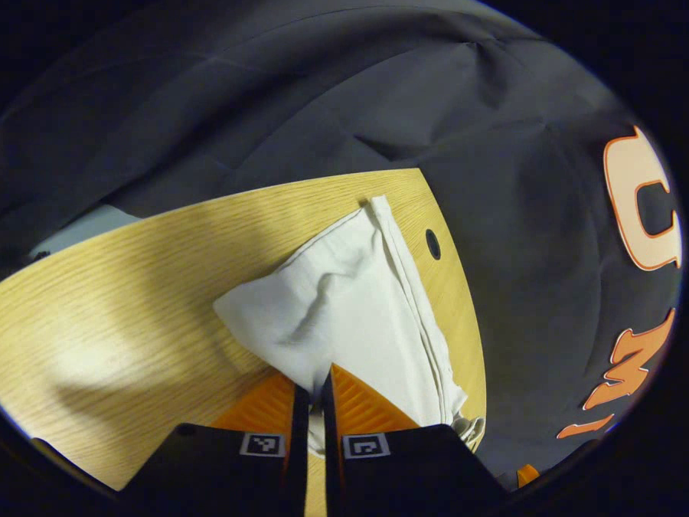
Question: How much more depth does the white trousers seen at (354, 300) have than the wooden counter seen at (132, 291)? Answer in a sentence.
Answer: The depth offset of the white trousers seen at (354, 300) relative to the wooden counter seen at (132, 291) is 10.1 cm.

Question: Depth comparison between pixel (295, 371) and pixel (468, 279): which is farther? Answer in a sentence.
Answer: Between pixel (295, 371) and pixel (468, 279), the object deeper in the scene is pixel (468, 279).

Question: Estimate the camera's range to pixel (234, 260). Tell me briefly.
Answer: In camera coordinates, pixel (234, 260) has a depth of 12.9 cm.

Question: distance between the white trousers seen at (354, 300) and pixel (234, 260)? Answer in a sentence.
Answer: Between the white trousers seen at (354, 300) and pixel (234, 260), the distance is 9.4 cm.

Question: What's the depth to pixel (398, 125)? Answer in a sentence.
Answer: By my estimate, pixel (398, 125) is 38.0 cm from the camera.

Question: What depth does the camera see pixel (222, 105) at? Answer in a sentence.
Answer: In this image, the depth of pixel (222, 105) is roughly 29.0 cm.

